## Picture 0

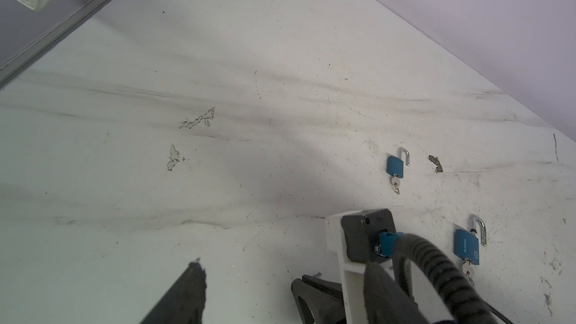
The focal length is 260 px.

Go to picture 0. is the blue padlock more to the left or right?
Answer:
Right.
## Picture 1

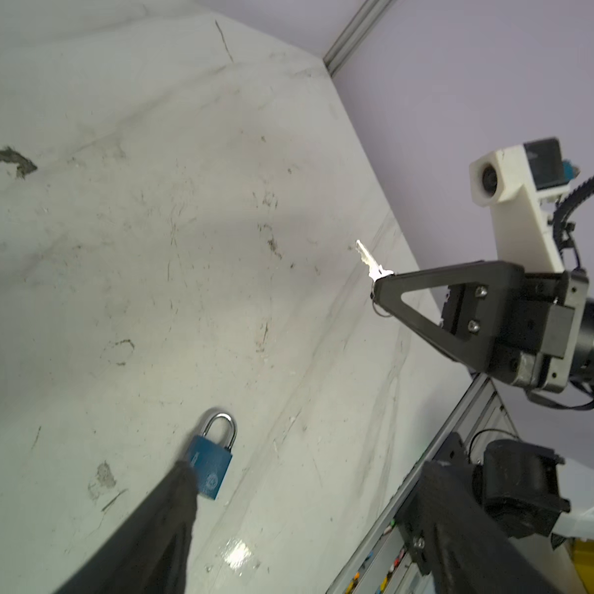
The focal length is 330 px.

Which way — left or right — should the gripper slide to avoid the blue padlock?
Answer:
Right.
